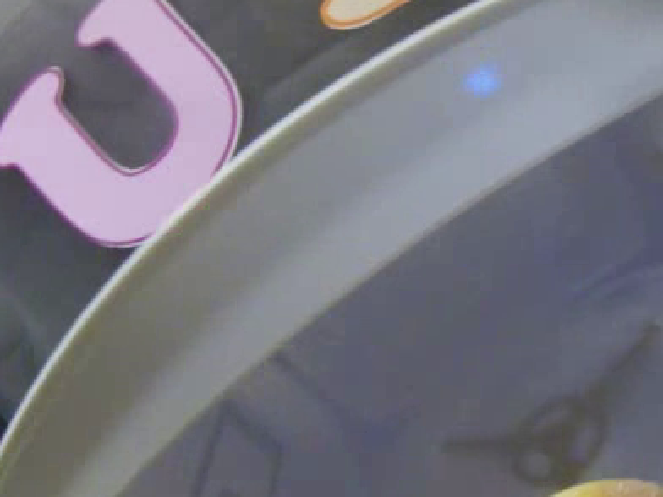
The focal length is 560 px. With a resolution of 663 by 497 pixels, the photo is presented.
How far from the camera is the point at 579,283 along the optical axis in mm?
338

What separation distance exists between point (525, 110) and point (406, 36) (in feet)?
1.422

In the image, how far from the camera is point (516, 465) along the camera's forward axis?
24.2cm

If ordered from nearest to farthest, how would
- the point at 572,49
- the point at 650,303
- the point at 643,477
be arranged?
the point at 572,49, the point at 643,477, the point at 650,303

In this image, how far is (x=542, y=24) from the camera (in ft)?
0.278

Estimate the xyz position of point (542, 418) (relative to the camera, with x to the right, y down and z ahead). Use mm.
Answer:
(110, 103, 258)

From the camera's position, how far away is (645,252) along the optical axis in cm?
32.0

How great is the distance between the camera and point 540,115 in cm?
9.0

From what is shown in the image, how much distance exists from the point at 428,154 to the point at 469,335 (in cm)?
27.8

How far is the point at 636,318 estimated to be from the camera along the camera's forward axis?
0.276 meters

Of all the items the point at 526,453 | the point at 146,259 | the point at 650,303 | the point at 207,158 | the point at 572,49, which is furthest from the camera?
the point at 207,158

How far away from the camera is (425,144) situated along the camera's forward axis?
9.4 centimetres

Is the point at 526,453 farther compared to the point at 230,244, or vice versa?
the point at 526,453

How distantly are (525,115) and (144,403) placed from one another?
10.3cm

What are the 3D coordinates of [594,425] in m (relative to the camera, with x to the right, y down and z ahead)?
(0.126, 0.098, 0.228)

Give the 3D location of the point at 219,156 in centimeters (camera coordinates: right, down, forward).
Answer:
(-11.9, -10.4, 52.4)

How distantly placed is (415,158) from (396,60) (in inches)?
0.82

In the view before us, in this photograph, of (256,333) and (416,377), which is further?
(416,377)

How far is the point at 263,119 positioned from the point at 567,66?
0.451 metres

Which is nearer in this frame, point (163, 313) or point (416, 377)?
point (163, 313)

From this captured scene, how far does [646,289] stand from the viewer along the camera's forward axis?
0.291 m

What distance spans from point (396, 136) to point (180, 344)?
0.062 meters

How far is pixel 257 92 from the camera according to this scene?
0.504 m
